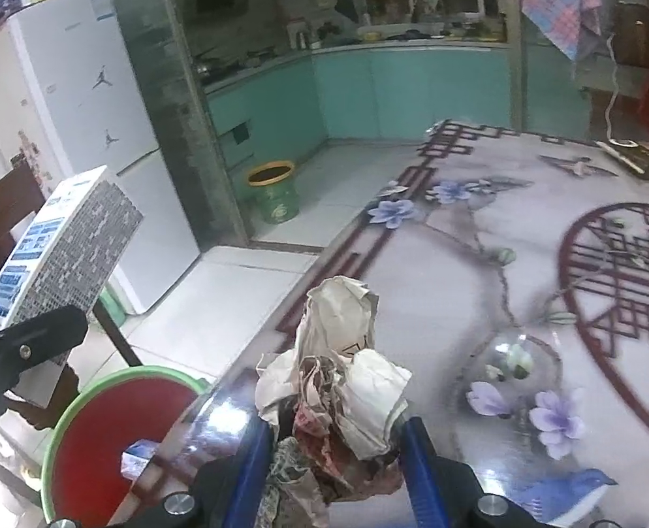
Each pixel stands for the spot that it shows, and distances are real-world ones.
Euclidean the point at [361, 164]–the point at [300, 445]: 258 centimetres
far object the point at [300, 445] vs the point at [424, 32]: the point at [424, 32]
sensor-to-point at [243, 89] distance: 206 centimetres
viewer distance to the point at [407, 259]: 39 centimetres
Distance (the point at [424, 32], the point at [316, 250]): 194 centimetres
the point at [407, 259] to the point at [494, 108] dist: 237 centimetres
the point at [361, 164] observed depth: 257 centimetres
